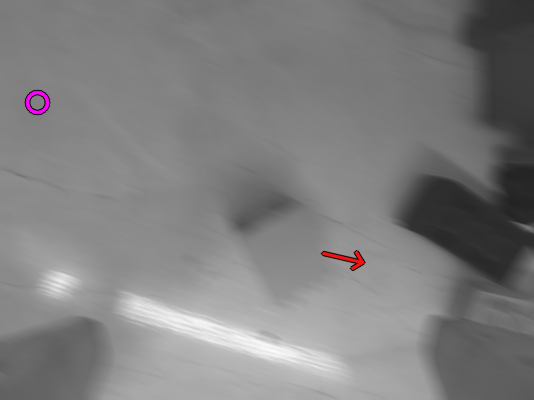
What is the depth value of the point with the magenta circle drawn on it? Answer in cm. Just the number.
15.3

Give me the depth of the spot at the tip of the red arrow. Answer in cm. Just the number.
19.4

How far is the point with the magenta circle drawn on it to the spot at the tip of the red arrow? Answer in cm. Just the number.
17.7

